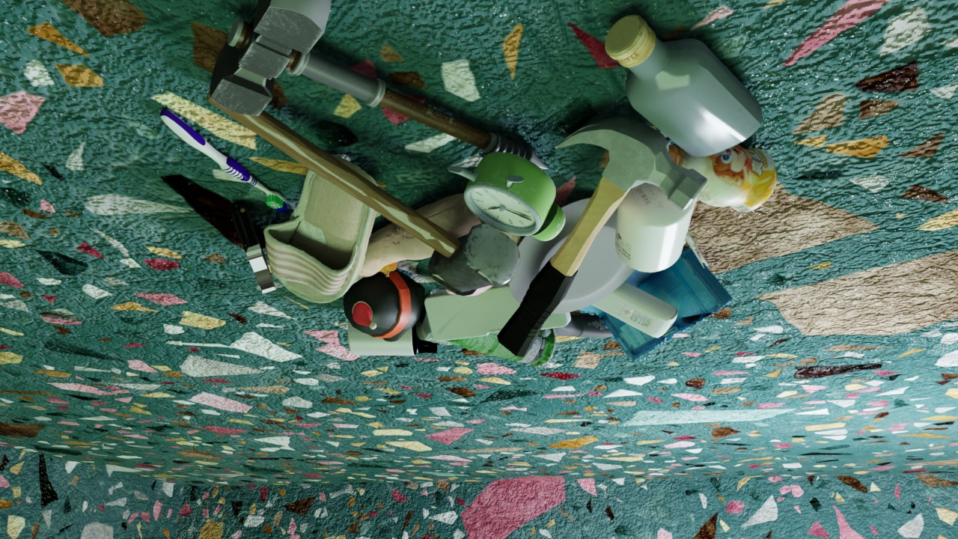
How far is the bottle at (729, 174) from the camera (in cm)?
66.3
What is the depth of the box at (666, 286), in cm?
95.6
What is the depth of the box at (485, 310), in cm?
94.5
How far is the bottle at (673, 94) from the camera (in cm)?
56.4
